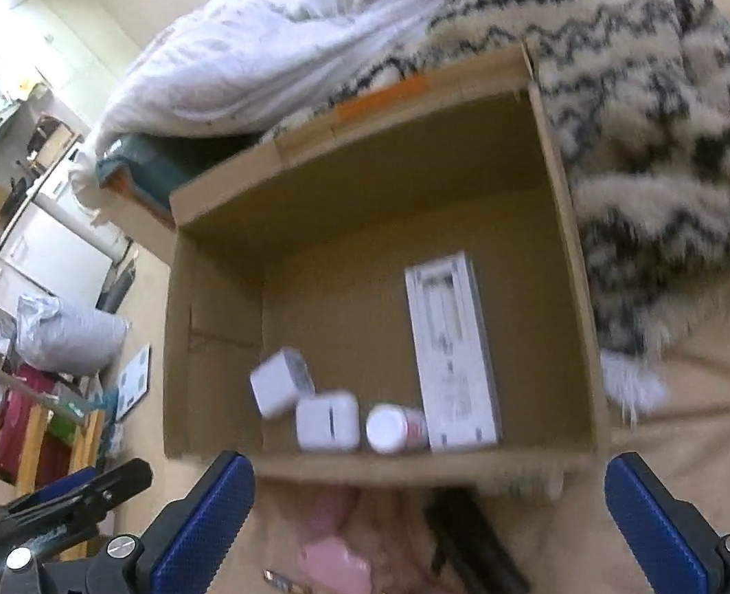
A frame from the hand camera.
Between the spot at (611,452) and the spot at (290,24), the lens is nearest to the spot at (611,452).
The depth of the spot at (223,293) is 0.353 m.
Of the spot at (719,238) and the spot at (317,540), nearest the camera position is the spot at (719,238).
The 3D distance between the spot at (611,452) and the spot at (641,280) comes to 0.108 m.
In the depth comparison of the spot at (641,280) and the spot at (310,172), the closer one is the spot at (641,280).
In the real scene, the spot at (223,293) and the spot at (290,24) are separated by 0.668 m, point to point.
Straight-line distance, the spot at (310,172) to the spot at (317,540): 0.243 m.
